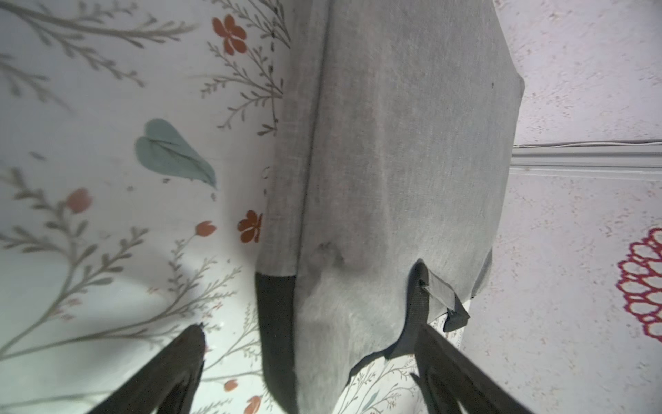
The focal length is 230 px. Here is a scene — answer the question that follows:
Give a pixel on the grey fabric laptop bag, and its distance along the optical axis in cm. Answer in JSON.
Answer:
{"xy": [393, 143], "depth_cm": 11.7}

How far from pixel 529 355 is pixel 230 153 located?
1.958 feet

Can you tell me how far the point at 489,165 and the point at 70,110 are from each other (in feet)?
0.905

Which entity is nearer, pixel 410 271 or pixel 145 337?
pixel 145 337

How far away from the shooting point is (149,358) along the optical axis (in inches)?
3.77

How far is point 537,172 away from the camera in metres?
0.472

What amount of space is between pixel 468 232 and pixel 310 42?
0.202m

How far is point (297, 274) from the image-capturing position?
0.281 feet

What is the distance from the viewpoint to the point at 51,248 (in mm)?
73

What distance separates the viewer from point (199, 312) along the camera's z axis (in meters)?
0.106

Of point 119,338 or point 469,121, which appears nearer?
point 119,338

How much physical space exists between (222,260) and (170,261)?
2.1cm

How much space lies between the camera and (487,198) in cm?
22.7

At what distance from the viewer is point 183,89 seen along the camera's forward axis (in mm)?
90

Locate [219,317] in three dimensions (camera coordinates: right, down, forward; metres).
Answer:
(-0.047, 0.051, 0.112)

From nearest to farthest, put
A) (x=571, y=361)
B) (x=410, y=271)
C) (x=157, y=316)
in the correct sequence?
(x=157, y=316) → (x=410, y=271) → (x=571, y=361)

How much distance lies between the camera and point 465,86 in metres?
0.159

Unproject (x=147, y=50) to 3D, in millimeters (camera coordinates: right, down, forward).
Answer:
(-60, -51, 82)
